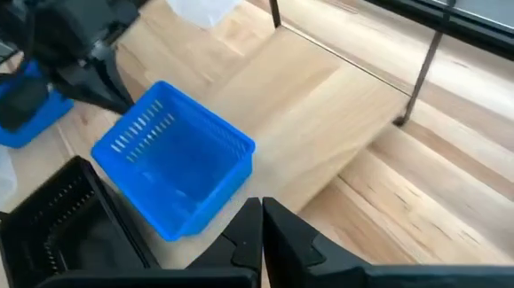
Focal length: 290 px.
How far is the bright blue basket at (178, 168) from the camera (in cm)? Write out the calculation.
True size ≈ 14.4 cm
Edge pixels: (127, 111), (224, 204)
Apparent size = √((224 − 127)² + (204 − 111)²) = 134 px
Depth = focal length × true size ÷ apparent size = 290 × 14.4 ÷ 134 = 31.2 cm
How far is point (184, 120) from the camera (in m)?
0.347
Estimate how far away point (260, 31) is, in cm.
46.2
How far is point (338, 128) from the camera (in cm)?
30.4
